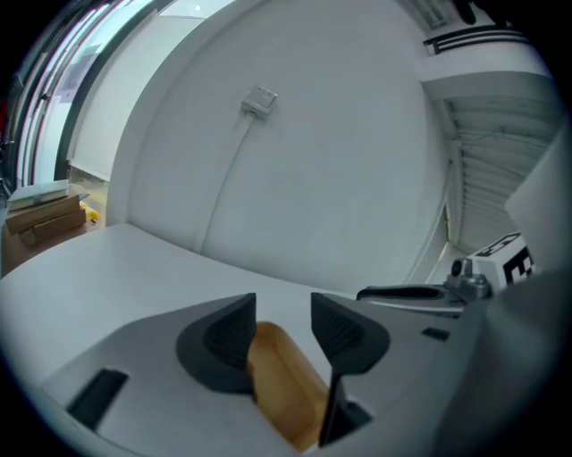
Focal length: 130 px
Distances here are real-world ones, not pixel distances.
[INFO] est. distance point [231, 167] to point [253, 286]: 36 cm
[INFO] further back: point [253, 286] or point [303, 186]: Point [303, 186]
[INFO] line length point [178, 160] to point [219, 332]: 45 cm
